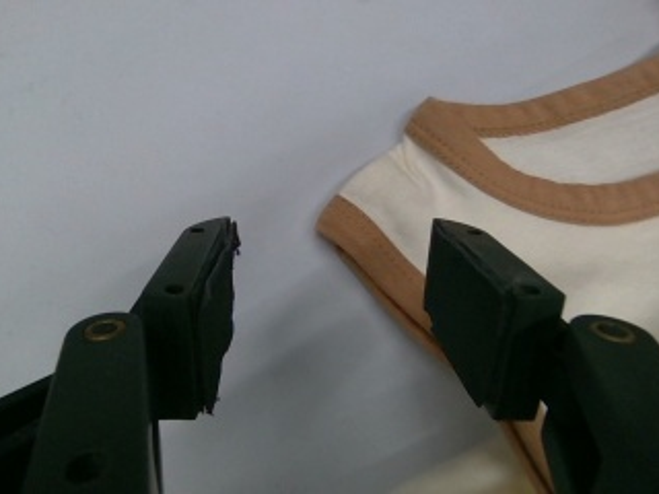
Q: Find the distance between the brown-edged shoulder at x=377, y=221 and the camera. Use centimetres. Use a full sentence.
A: The camera is separated from the brown-edged shoulder at x=377, y=221 by 13.6 cm.
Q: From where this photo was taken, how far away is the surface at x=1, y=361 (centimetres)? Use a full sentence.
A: From the lens, the surface at x=1, y=361 is about 11.7 cm away.
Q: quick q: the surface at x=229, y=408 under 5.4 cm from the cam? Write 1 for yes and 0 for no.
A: 0
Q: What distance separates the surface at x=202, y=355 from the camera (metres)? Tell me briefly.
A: The depth of the surface at x=202, y=355 is 0.074 m.
